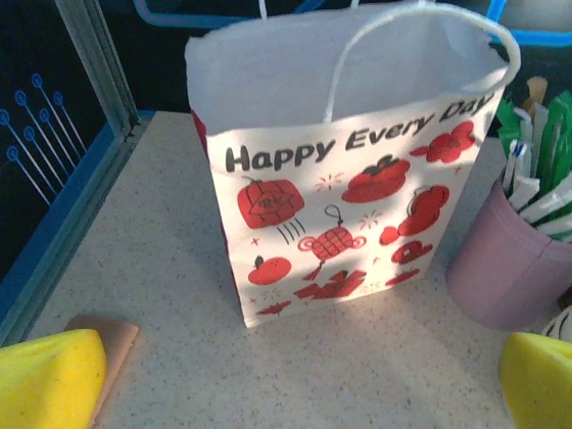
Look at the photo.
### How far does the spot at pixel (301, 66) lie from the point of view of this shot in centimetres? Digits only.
32.1

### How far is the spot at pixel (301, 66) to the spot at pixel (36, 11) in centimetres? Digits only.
38.0

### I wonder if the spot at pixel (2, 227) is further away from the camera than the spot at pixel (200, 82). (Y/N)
Y

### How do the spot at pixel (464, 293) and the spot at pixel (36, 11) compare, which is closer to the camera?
spot at pixel (464, 293)

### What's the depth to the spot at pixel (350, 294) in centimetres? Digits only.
42.8

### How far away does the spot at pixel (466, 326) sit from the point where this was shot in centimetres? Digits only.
41.8

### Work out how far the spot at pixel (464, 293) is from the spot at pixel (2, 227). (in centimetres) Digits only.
53.0

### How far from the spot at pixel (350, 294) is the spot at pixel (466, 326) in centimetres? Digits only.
12.6

